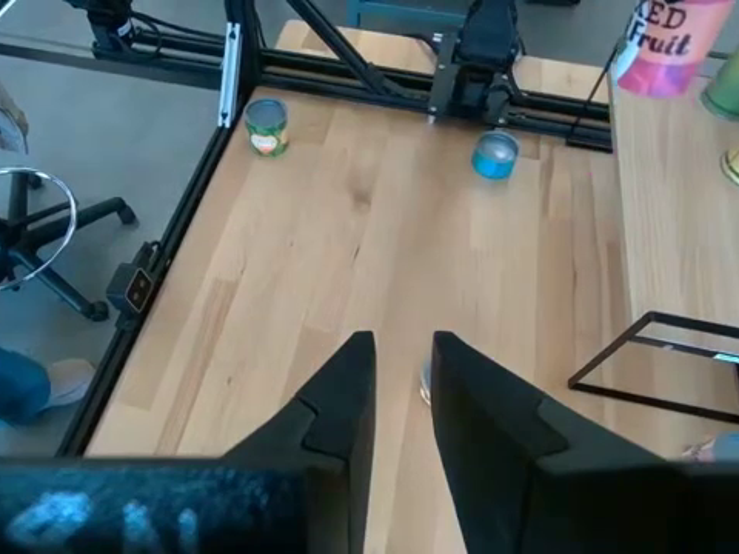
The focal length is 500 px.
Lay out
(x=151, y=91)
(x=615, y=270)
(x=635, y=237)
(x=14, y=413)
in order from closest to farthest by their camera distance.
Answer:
(x=635, y=237)
(x=615, y=270)
(x=14, y=413)
(x=151, y=91)

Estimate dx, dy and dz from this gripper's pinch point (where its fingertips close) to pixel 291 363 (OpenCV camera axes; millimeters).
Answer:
(-98, 86, 475)

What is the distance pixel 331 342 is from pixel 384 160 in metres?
0.308

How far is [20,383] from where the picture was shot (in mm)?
1091

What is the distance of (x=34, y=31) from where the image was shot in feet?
6.904

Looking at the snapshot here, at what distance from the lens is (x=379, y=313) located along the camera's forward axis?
627 mm

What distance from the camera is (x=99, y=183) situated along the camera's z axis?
167.2cm

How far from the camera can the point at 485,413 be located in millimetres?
73

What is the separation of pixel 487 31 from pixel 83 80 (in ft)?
6.261

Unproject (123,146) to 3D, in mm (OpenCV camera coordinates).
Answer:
(-910, -481, 1768)

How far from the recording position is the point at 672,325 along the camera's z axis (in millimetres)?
438

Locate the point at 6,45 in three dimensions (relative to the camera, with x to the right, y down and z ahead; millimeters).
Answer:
(-1590, -1015, 2044)

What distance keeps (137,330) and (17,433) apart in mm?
926

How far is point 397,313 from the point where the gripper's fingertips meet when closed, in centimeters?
52.0

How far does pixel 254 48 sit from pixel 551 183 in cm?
51.3

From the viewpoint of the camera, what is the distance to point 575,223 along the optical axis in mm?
719

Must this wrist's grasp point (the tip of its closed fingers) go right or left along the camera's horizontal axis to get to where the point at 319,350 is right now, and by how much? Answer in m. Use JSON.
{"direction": "left", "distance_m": 0.066}

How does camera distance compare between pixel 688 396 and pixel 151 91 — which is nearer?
pixel 688 396

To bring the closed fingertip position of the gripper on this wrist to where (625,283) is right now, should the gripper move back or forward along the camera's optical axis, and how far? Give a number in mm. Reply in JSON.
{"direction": "forward", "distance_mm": 391}

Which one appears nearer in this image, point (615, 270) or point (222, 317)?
point (222, 317)

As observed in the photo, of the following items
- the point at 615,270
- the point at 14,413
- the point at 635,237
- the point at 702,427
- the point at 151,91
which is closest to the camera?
the point at 635,237

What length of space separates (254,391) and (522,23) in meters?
2.454

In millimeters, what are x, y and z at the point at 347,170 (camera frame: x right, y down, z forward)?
(-35, -161, 744)

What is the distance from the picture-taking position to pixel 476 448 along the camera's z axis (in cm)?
7.7

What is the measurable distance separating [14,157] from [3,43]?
0.774 m

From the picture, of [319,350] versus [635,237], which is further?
[319,350]

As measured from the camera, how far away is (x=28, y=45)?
2054 millimetres
